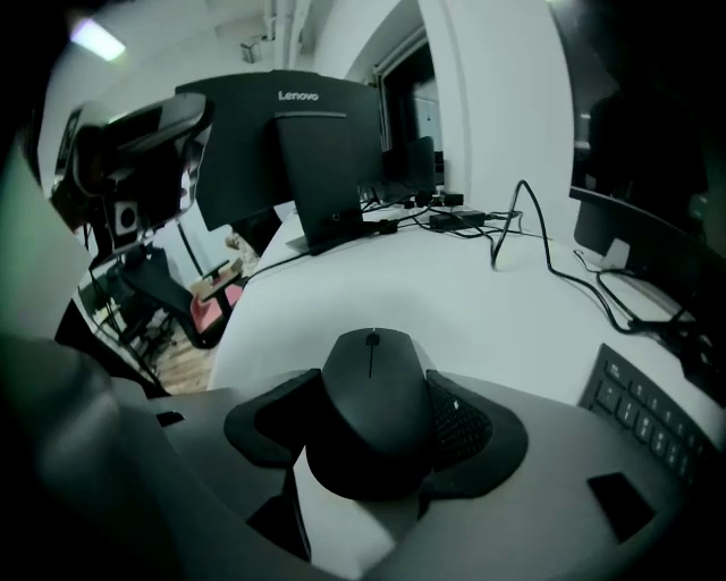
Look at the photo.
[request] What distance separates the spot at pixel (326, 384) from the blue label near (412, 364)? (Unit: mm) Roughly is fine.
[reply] I can't answer that: there isn't a blue label in the photo.
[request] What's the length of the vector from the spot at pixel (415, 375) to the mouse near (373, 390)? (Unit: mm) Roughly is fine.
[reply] about 28 mm
